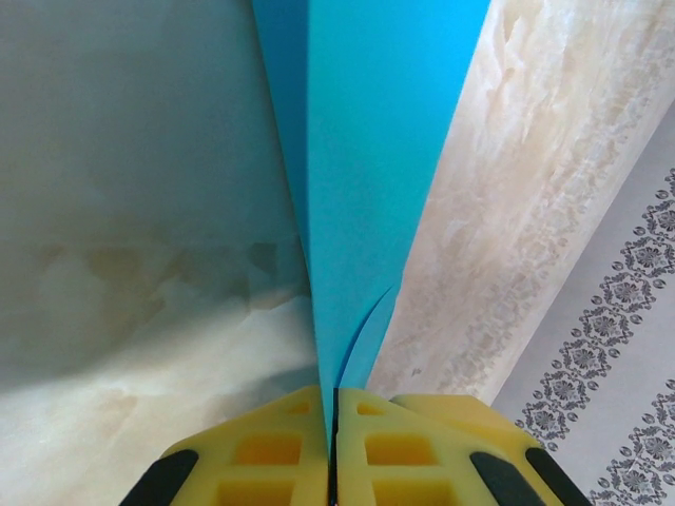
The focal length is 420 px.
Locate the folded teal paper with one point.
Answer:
(369,158)

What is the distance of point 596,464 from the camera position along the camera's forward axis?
61.4cm

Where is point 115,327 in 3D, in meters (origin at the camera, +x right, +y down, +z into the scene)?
(-0.043, 0.014, 0.083)

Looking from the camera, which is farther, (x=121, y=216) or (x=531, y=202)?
(x=531, y=202)

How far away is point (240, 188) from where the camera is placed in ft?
0.296

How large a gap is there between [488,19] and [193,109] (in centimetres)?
10.5

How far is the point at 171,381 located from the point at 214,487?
0.051 m

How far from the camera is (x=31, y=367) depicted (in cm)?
7.4

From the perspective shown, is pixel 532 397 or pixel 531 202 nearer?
pixel 531 202

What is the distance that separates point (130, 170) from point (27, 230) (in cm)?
1.8

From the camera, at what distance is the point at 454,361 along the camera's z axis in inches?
12.32

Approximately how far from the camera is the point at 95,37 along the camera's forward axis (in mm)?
59

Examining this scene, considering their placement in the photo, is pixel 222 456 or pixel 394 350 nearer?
pixel 222 456

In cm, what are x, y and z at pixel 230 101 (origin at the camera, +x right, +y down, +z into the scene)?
(-1.9, -2.9, 7.9)

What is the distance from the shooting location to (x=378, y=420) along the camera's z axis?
0.244 ft

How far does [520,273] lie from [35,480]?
0.336 meters

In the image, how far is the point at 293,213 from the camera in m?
0.106

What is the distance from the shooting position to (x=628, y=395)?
598 millimetres
